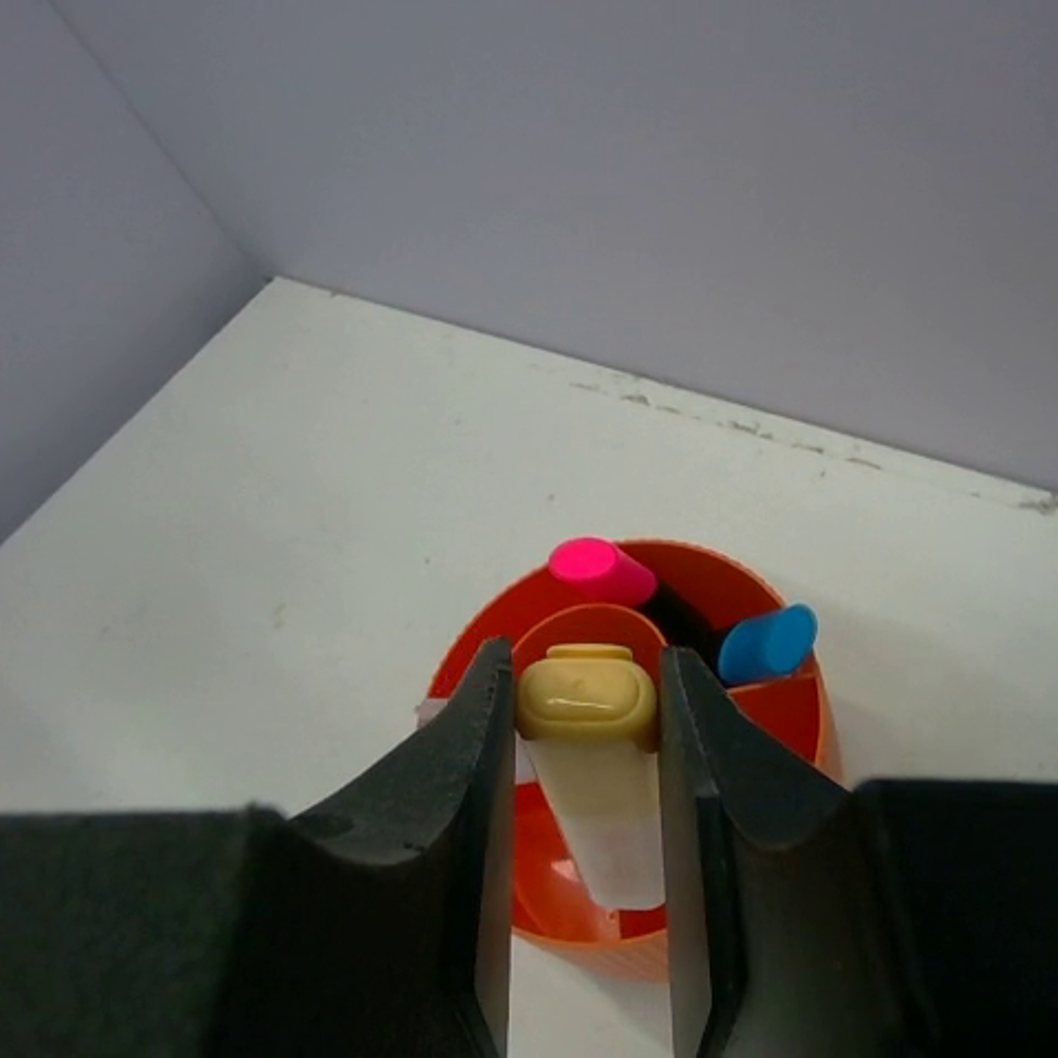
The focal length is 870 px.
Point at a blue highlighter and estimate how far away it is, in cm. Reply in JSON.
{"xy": [768, 649], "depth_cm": 27.9}
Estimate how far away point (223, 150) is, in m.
0.638
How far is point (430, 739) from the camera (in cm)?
10.1
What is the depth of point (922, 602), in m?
0.386
